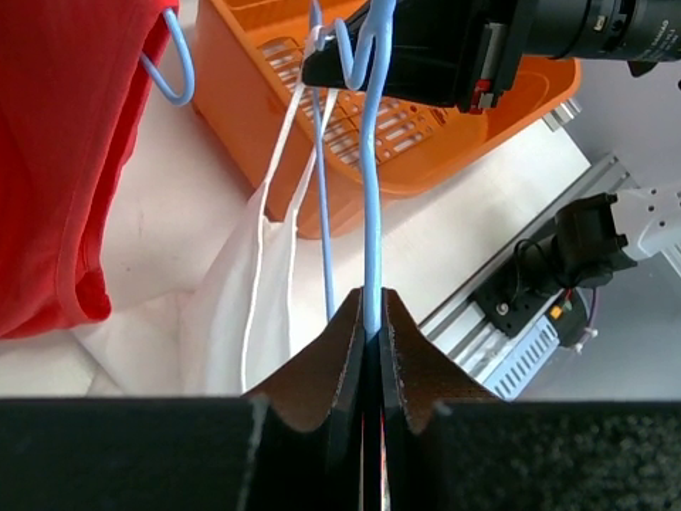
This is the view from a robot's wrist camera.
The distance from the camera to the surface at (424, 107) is 67.6 centimetres.
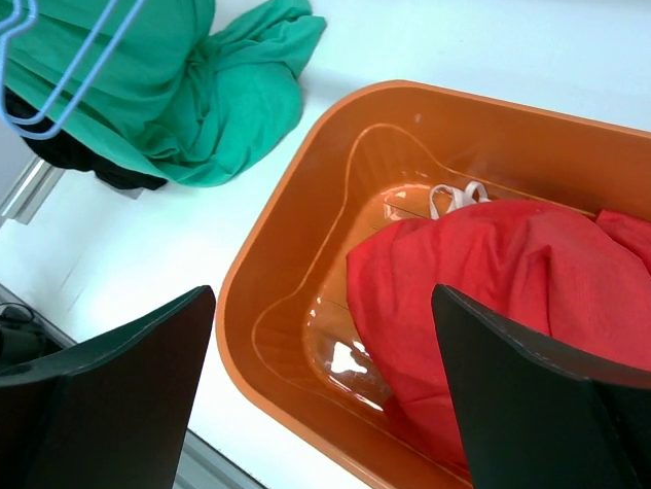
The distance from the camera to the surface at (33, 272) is 62.0 centimetres.
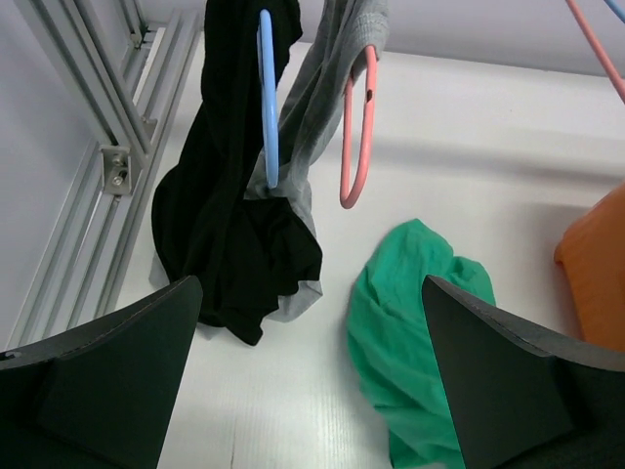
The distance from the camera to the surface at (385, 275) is 41.9 centimetres.
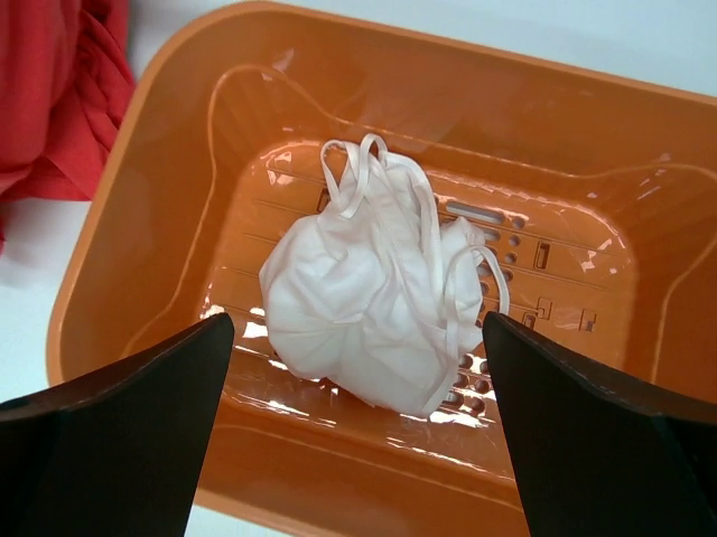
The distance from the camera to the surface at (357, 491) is 26.1 centimetres.
